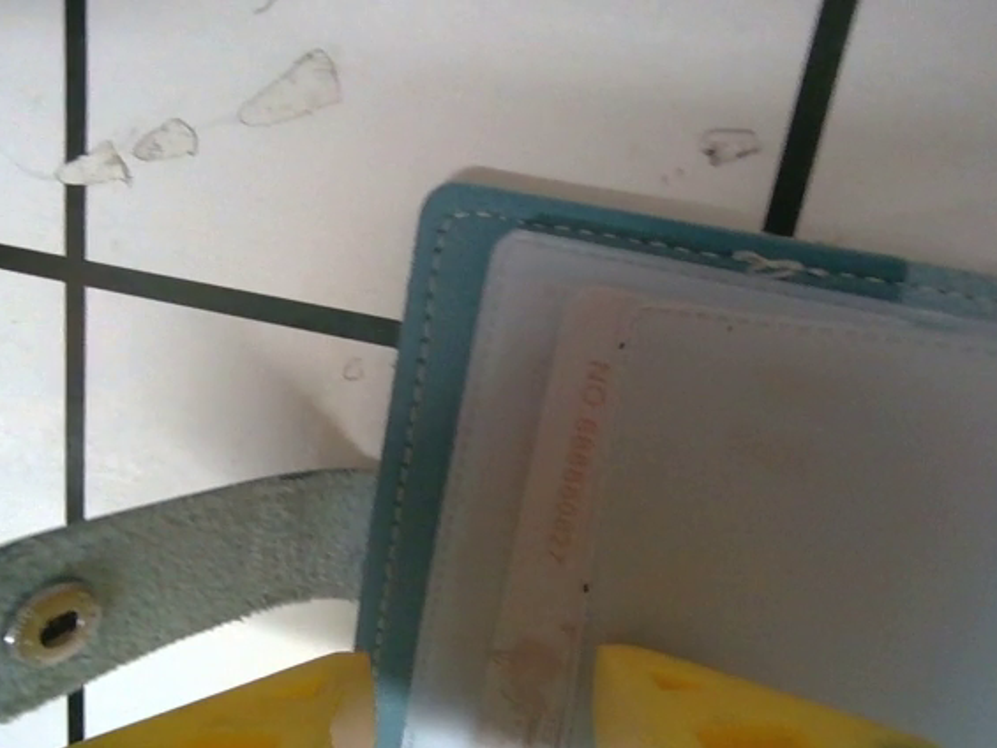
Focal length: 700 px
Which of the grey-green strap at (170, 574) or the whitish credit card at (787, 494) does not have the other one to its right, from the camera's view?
the whitish credit card
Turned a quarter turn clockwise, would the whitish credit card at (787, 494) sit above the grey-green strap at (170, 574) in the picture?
no
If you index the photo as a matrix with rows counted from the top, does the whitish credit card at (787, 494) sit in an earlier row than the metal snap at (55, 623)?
yes
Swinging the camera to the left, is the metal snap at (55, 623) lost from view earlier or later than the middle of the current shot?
later
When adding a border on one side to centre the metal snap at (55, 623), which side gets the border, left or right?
left
